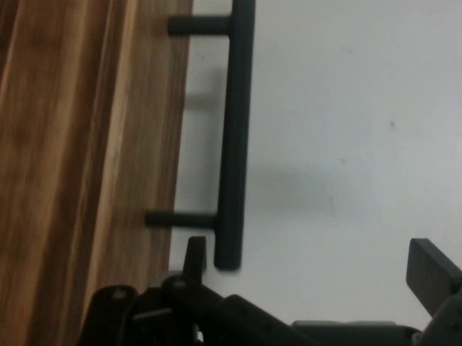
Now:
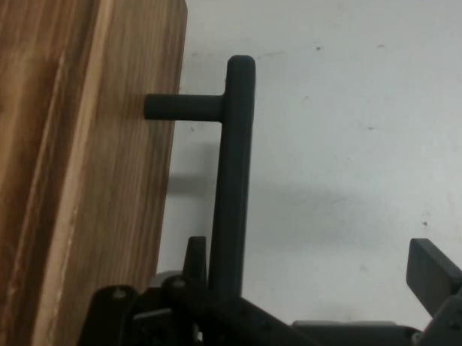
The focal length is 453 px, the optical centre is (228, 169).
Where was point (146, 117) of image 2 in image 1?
[169, 32]
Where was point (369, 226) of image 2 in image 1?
[351, 129]
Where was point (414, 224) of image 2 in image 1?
[387, 126]
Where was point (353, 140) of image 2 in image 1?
[339, 62]
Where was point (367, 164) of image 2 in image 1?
[350, 81]
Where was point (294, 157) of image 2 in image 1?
[289, 77]
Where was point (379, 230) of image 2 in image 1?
[359, 132]
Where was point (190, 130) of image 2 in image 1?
[201, 58]
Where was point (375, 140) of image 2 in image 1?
[357, 61]
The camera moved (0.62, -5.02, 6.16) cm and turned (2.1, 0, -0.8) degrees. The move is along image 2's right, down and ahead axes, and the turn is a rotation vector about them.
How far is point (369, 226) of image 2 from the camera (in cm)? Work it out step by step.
In image 1: (351, 129)
Lens distortion: small
Without the rotation = (351, 129) rotated by (-2.1, 0, 0.8) degrees = (351, 147)
Disparity in y = 147 - 226 = -79 px
Pixels from centre = 147 - 169 = -22 px
Depth = (focal length × move down - pixels from centre × move ahead) / disparity = (453 × (-5.02) - (-22) × 6.16) / (-79) = (-2274.06 - (-135.52)) / (-79) = -2138.54 / (-79) = 27.1 cm
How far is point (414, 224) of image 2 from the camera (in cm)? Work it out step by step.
In image 1: (387, 126)
Lens distortion: small
Without the rotation = (387, 126) rotated by (-2.1, 0, 0.8) degrees = (387, 145)
Disparity in y = 145 - 224 = -79 px
Pixels from centre = 145 - 169 = -24 px
Depth = (focal length × move down - pixels from centre × move ahead) / disparity = (453 × (-5.02) - (-24) × 6.16) / (-79) = (-2274.06 - (-147.84)) / (-79) = -2126.22 / (-79) = 26.9 cm
